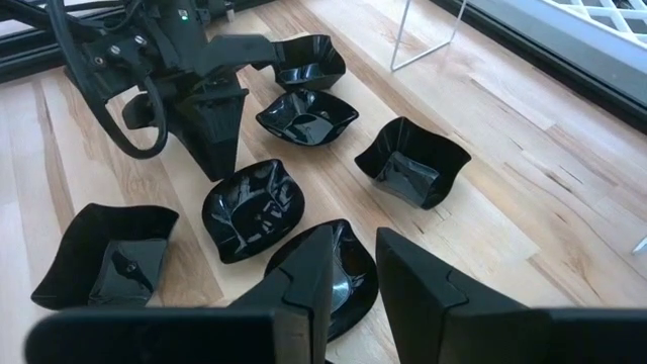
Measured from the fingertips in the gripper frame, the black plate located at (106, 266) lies 18.0 cm to the left, 9.3 cm down and 11.8 cm forward.
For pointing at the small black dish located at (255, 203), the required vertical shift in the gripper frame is down.
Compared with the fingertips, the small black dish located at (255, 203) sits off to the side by 7.2 cm to the left.
